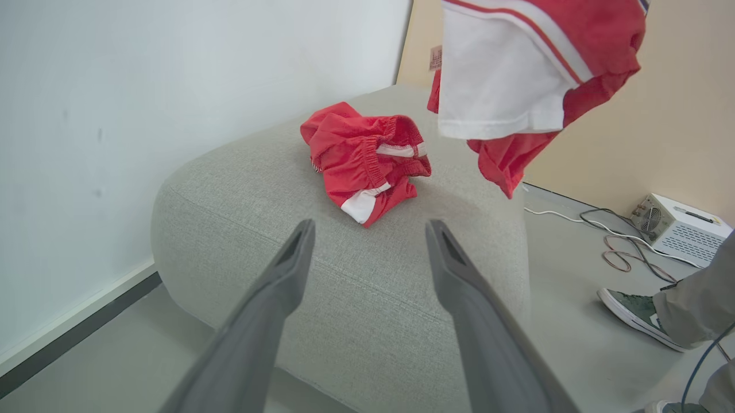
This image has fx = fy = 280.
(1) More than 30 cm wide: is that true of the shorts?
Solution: Nope.
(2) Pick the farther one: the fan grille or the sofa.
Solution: The fan grille.
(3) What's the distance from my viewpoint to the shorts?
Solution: 33.7 cm.
